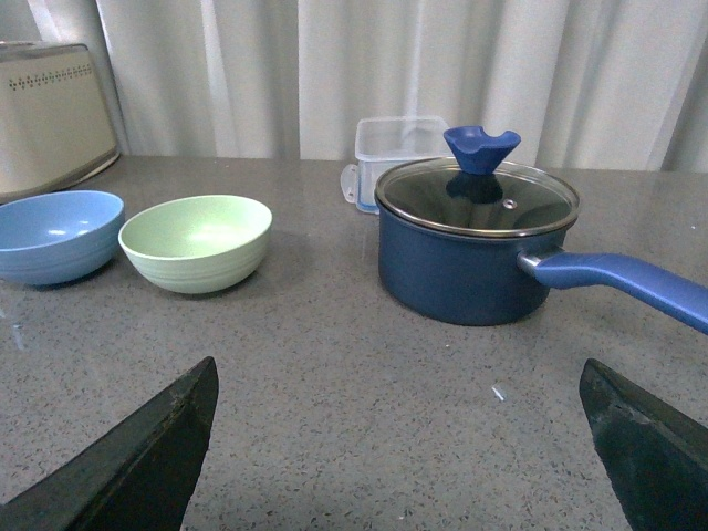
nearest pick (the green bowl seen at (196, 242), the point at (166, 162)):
green bowl seen at (196, 242)
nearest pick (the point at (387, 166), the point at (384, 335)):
point at (384, 335)
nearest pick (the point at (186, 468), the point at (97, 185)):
point at (186, 468)
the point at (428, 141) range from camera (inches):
28.2
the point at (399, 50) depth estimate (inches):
26.4
